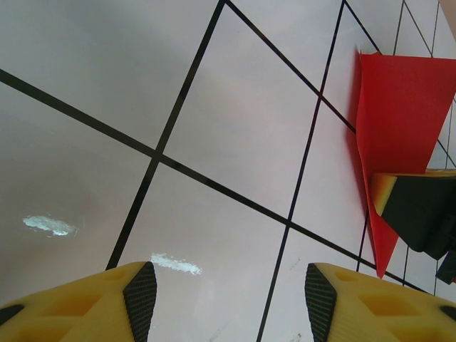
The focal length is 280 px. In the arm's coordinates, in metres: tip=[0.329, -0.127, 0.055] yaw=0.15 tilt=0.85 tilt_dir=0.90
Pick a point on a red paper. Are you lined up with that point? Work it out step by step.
Red paper: at (407, 92)
Spot straight below the gripper: (164, 252)
Gap right in the picture: about 0.202 m
Gap up in the picture: about 0.112 m
Picture right, in the arm's axes = (cos(yaw), sin(yaw)) = (cos(0.15), sin(0.15)) = (0.989, 0.149)
Picture up, in the arm's axes = (-sin(yaw), cos(yaw)) = (-0.149, 0.989)
Move = gap right * picture right + gap up * picture up = 0.202 * (0.989, 0.149) + 0.112 * (-0.149, 0.989) = (0.183, 0.141) m
New position = tip + move = (0.329, -0.127) + (0.183, 0.141) = (0.512, 0.014) m
Distance to move = sqrt(0.183^2 + 0.141^2) = 0.231 m
Lined up (within 0.02 m)? 0.231 >= 0.02, so no
